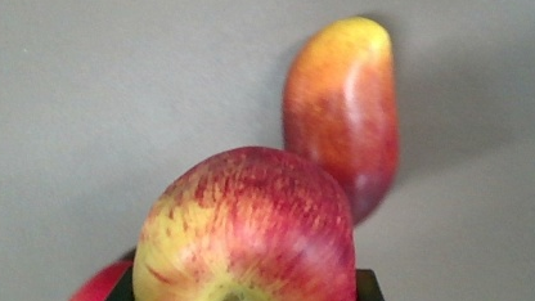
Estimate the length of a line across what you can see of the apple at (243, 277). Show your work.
Actual size ~ 6.1 cm
Edges: (133, 277), (354, 277)
Size in pixels = 354 - 133 = 221 px
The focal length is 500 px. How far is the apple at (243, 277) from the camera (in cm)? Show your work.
Depth = focal length * actual size / size in pixels = 500 * 6.1 / 221 = 13.8 cm
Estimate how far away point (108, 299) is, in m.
0.135
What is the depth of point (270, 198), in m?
0.135
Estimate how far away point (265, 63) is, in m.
0.313
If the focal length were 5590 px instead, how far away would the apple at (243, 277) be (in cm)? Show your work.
Depth = focal length * actual size / size in pixels = 5590 * 6.1 / 221 = 154.3 cm
